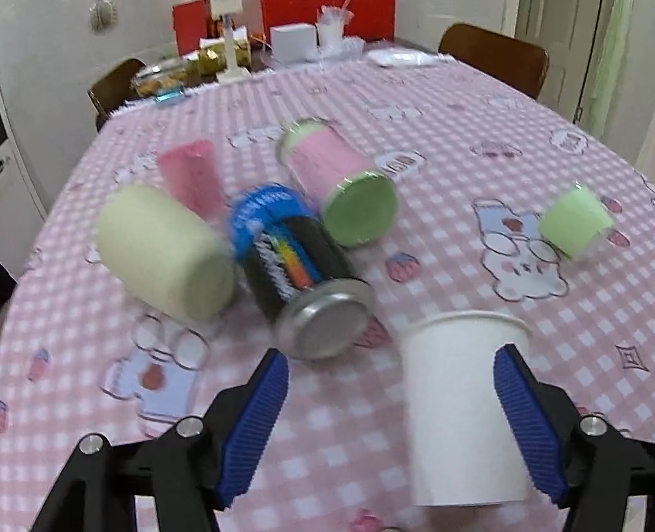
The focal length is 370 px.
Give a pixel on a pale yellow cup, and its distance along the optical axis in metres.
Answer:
(166,252), 0.219 metres

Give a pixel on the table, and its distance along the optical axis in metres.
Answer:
(505, 145), 0.430 metres

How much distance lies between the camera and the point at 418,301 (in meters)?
0.26

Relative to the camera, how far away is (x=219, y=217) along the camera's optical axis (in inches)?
13.84

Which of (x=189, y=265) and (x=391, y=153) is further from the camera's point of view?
(x=391, y=153)

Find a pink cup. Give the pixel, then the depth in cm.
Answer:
(188, 181), 31.4 cm

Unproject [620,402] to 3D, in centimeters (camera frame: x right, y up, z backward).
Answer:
(19.0, -9.5, -17.4)

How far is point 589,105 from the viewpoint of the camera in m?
1.70

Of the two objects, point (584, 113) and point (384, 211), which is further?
point (584, 113)

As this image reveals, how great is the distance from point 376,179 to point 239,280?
13.1 centimetres

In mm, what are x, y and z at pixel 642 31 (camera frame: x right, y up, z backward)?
(1699, 1352, -1160)

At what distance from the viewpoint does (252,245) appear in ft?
0.75

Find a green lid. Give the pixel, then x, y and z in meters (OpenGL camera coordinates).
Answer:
[345,191], at (0.013, 0.054, -0.262)

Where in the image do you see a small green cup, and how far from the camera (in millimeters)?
(574, 223), 244 millimeters

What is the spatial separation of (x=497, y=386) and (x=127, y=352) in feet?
0.82

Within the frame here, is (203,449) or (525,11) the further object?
(525,11)

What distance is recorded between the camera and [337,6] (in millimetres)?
903

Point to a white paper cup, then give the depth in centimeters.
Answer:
(460,407), 14.1 centimeters

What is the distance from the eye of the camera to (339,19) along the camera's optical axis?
785 millimetres

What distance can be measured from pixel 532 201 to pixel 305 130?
0.24 metres

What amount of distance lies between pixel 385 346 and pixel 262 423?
15.0 cm

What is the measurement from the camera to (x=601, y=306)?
0.762 feet

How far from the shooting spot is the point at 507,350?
101 millimetres
